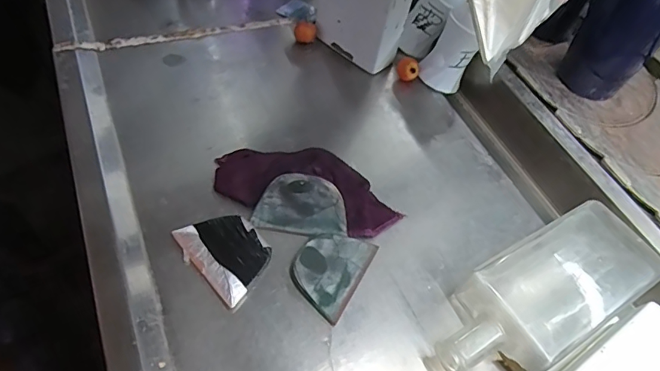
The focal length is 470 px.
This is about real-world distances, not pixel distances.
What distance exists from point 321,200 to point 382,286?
95 mm

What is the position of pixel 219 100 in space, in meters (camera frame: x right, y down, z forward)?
(-0.125, -0.096, 0.527)

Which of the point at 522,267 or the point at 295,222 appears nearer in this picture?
the point at 522,267

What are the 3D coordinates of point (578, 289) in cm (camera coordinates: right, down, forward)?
(20.4, 8.5, 38.3)

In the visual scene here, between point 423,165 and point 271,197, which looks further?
point 423,165

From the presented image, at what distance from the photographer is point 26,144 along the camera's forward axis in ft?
4.118

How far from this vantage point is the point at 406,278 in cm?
41.8

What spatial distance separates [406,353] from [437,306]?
5.4 centimetres

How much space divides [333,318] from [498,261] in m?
0.146

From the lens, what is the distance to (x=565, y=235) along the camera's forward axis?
41.8 centimetres

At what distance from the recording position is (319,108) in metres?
0.554

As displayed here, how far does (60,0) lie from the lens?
561 mm

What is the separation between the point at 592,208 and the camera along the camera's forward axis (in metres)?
0.445

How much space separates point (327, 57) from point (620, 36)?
1.096 ft

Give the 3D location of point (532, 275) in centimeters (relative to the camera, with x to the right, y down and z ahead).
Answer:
(16.7, 7.4, 38.6)

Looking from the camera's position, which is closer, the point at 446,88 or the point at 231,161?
the point at 231,161

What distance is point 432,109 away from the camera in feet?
1.876

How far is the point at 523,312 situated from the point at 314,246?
0.585 ft

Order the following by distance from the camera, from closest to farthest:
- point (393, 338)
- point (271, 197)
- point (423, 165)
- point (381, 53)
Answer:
point (393, 338)
point (271, 197)
point (423, 165)
point (381, 53)

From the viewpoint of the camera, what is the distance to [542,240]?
1.350 feet

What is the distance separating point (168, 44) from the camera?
0.568 m

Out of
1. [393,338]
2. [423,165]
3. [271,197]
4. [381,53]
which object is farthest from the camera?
[381,53]

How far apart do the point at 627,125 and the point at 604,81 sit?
5.9cm
